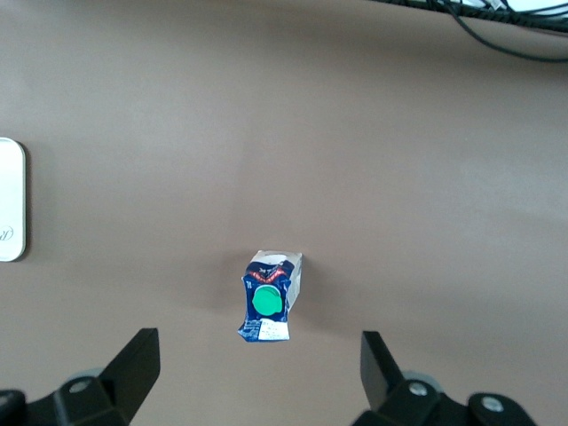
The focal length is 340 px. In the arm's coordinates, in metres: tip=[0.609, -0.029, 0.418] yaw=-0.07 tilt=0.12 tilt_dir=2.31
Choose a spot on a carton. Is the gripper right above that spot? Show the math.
Carton: at (269, 306)
Going straight down, the gripper lands at: (298, 240)
Gap right in the picture: about -0.026 m
Gap up in the picture: about -0.053 m
Picture right, in the arm's axes = (cos(yaw), sin(yaw)) = (cos(-0.07), sin(-0.07)) = (0.998, -0.070)
Picture up, in the arm's axes = (-sin(yaw), cos(yaw)) = (0.070, 0.998)
Move = gap right * picture right + gap up * picture up = -0.026 * (0.998, -0.070) + (-0.053) * (0.070, 0.998) = (-0.030, -0.051) m
Target = tip + move = (0.609, -0.029) + (-0.030, -0.051) = (0.579, -0.080) m
Length of the move = sqrt((-0.030)^2 + (-0.051)^2) = 0.059 m
Lined up (within 0.02 m)? 0.059 >= 0.02, so no
